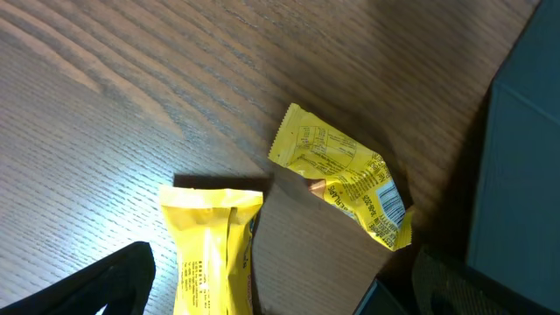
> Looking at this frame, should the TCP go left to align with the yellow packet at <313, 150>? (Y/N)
N
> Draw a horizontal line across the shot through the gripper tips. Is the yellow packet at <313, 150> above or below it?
above
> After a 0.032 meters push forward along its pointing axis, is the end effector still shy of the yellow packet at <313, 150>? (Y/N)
Y
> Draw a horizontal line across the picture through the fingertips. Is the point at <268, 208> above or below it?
above
